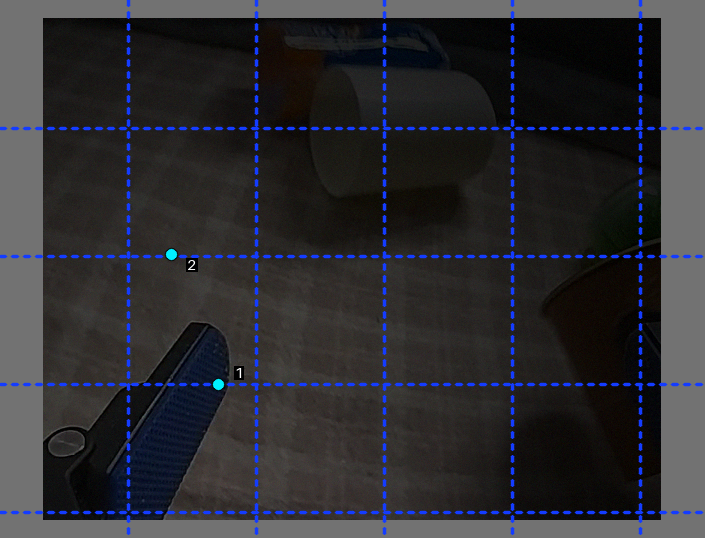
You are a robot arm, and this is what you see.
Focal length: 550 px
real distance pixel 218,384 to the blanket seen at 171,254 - 6.4 inches
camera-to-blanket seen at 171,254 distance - 10.4 inches
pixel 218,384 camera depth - 4.6 inches
